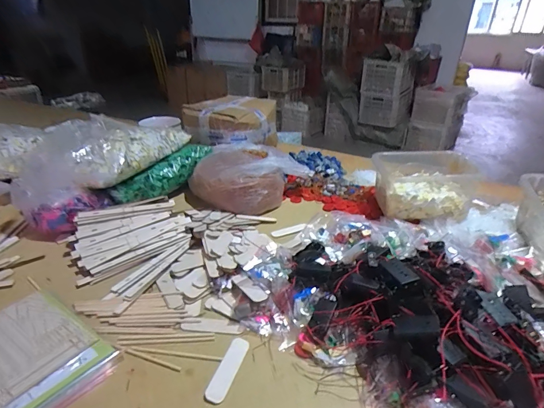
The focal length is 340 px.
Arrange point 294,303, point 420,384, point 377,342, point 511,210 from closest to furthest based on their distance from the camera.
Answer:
point 420,384 < point 377,342 < point 294,303 < point 511,210

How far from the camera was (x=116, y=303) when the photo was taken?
0.592m

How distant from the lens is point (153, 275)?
2.153 ft

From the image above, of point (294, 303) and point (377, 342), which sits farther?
point (294, 303)

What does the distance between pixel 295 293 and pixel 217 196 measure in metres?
0.379

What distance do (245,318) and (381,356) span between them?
0.216 m

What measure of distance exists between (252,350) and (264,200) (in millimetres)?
424

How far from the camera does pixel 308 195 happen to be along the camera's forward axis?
0.975 meters

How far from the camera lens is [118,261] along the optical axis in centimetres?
68.4

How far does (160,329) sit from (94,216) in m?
0.318

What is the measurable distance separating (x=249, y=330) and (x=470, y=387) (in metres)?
0.309

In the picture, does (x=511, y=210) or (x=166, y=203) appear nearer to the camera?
(x=166, y=203)

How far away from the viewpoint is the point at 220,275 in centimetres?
63.7

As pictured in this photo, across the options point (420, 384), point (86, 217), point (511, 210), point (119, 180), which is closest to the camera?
point (420, 384)

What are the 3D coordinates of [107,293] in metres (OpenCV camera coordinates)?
(-0.298, 0.161, 0.621)

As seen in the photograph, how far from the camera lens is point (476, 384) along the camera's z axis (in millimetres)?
408

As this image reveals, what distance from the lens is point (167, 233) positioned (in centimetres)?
75.1

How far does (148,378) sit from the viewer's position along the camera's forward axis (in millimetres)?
484

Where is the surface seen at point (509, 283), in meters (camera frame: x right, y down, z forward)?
(0.409, 0.138, 0.592)

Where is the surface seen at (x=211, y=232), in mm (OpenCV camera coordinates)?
(-134, 63, 759)

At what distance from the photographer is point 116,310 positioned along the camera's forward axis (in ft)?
1.899

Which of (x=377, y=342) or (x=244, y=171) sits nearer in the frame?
(x=377, y=342)

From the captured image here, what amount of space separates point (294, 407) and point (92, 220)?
0.544m
